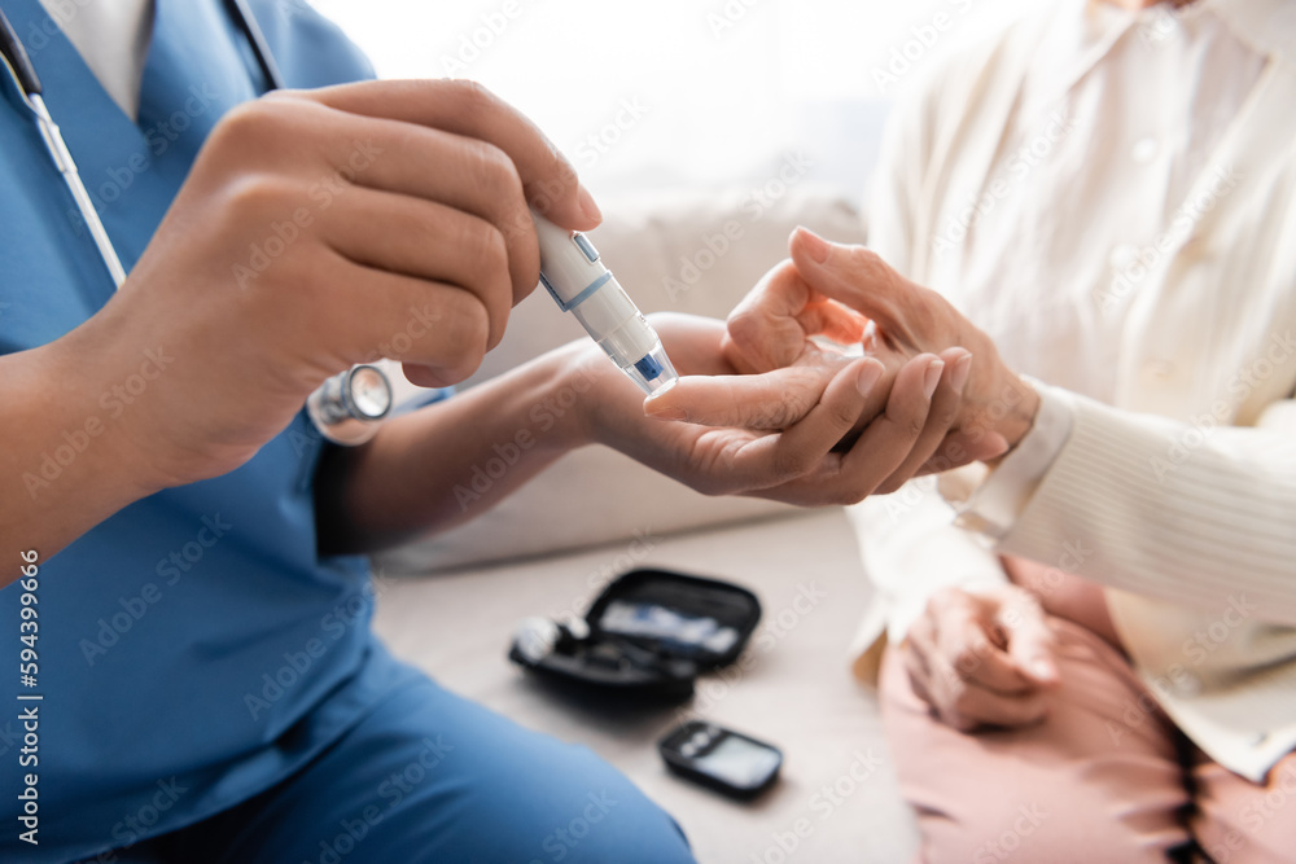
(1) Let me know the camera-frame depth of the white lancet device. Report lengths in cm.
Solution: 24.6 cm
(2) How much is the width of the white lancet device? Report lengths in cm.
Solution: 1.4 cm
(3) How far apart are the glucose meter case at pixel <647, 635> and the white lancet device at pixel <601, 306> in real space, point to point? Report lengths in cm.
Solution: 28.2 cm
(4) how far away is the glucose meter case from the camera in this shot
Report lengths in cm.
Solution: 49.2 cm
